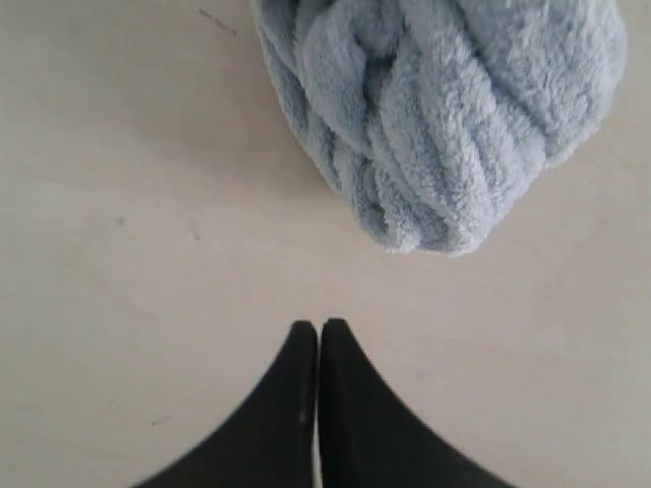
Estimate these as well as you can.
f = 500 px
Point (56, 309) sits 25.9 cm from the camera.
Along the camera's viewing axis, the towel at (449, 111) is 14.6 cm out.
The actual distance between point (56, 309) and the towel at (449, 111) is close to 22.1 cm.
